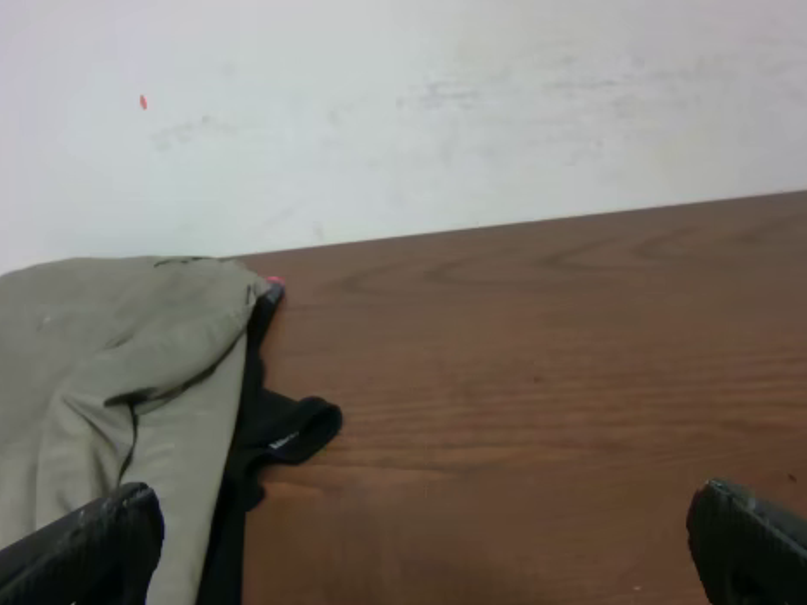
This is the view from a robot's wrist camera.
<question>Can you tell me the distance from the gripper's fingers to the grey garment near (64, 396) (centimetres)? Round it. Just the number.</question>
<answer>28</answer>
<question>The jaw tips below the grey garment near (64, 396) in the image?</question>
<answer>yes</answer>
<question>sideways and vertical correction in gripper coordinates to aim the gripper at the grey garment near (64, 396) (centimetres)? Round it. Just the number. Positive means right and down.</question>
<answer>(-20, 10)</answer>
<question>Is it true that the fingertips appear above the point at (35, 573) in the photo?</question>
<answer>yes</answer>
